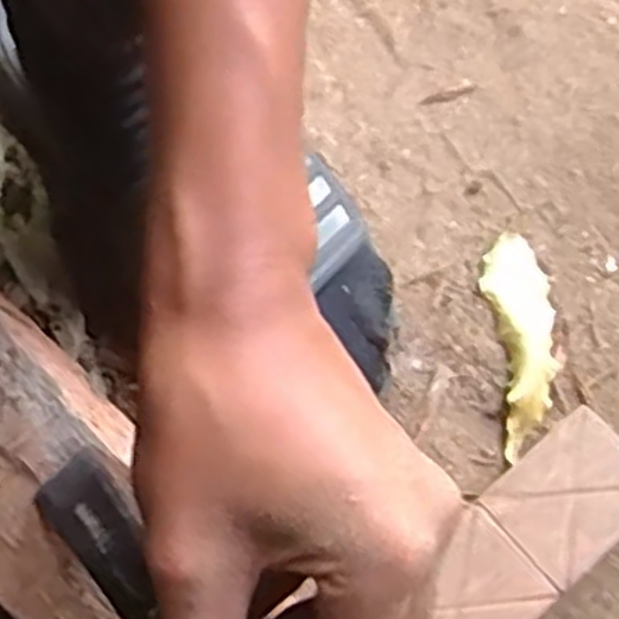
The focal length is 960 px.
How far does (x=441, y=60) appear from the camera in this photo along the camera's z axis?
51.5 centimetres

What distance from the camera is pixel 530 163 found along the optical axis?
49.6cm

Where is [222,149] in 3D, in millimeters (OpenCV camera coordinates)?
(-21, -38, 230)

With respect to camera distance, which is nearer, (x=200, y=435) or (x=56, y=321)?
(x=200, y=435)

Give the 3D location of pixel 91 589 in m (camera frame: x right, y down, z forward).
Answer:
(-0.078, 0.100, 0.341)

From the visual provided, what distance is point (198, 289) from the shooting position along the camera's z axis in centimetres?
23.0

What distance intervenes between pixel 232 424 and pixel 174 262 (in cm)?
4.2

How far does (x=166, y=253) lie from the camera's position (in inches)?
9.14

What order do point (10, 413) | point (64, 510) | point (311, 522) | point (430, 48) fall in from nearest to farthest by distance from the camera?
point (311, 522), point (64, 510), point (10, 413), point (430, 48)

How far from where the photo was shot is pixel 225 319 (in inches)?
8.97

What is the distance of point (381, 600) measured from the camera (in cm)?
21.6

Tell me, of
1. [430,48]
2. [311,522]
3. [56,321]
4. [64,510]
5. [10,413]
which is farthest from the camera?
[430,48]

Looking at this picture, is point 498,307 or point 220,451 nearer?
point 220,451

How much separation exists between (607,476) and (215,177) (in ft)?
0.821

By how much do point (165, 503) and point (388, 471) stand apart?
0.053m

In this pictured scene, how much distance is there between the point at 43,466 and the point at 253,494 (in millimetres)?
165

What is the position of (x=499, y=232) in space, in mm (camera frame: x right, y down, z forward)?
(95, -39, 476)

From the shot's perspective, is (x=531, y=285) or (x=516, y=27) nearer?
(x=531, y=285)

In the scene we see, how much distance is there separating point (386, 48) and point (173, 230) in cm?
31.7

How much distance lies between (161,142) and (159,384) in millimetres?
58

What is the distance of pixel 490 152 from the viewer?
49.7cm

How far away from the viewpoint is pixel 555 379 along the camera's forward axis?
17.67 inches

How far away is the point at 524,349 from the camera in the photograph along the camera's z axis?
17.77 inches
